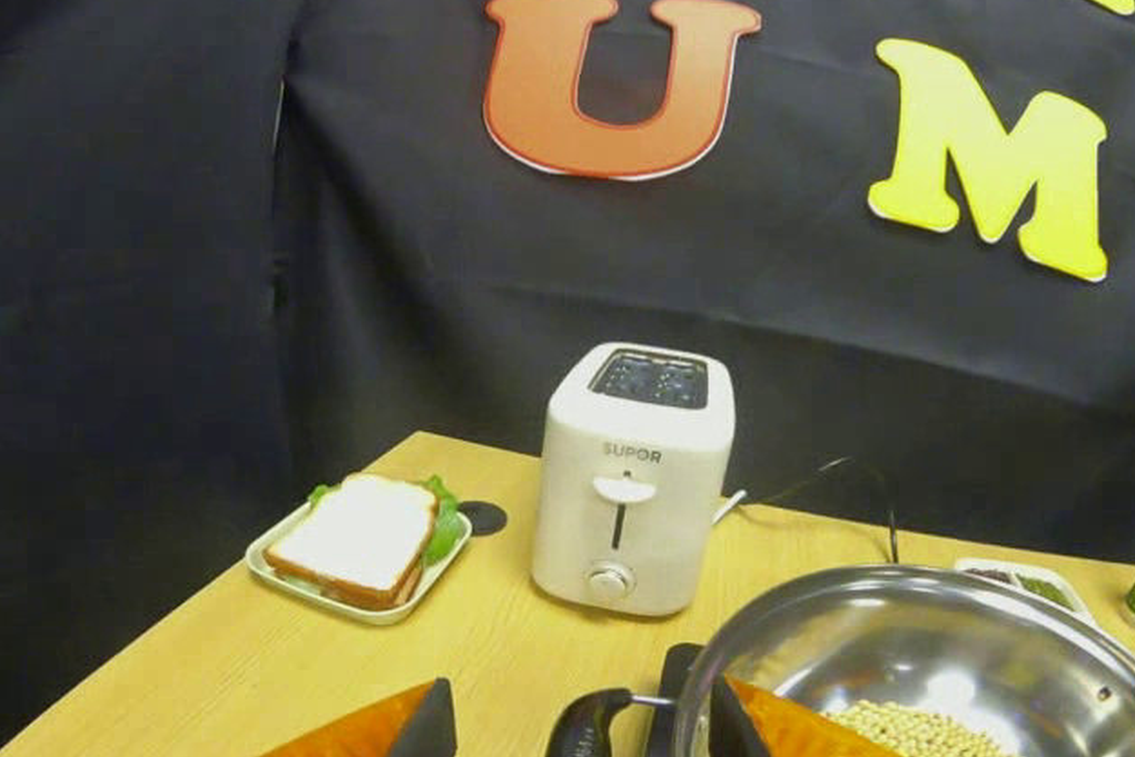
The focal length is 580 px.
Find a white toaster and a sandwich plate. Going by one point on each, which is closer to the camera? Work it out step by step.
White toaster: at (645, 407), depth ≈ 36.3 cm
Sandwich plate: at (289, 585), depth ≈ 33.0 cm
Comparison: 33.0 < 36.3
Closer: sandwich plate
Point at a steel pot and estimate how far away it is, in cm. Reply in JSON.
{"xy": [910, 634], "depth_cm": 25.2}
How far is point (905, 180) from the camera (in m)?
0.54
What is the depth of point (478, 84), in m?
0.53
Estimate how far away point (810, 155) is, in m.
0.54
